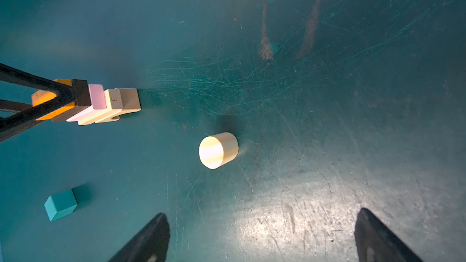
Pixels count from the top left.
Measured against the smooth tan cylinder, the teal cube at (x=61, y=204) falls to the left in the image.
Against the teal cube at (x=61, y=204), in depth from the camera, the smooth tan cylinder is closer.
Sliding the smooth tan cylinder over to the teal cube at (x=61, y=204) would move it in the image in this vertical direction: down.
